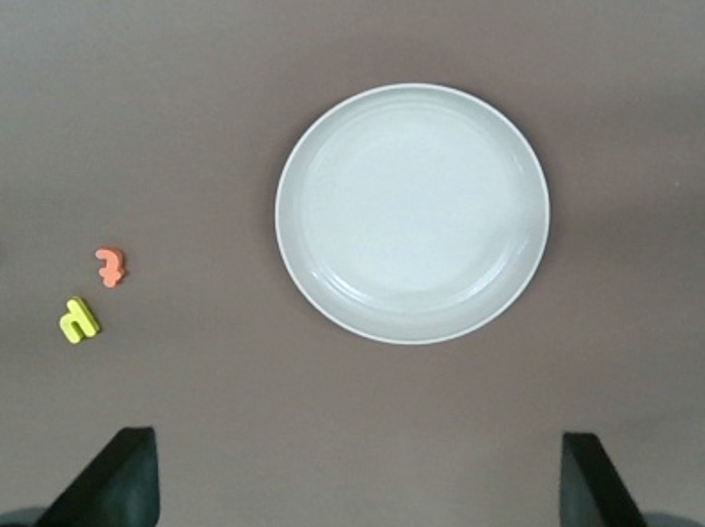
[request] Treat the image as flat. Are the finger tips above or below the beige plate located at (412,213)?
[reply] Below.
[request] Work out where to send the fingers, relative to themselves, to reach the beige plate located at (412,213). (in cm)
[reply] Right by 1.6 centimetres / up by 0.7 centimetres / forward by 35.7 centimetres.
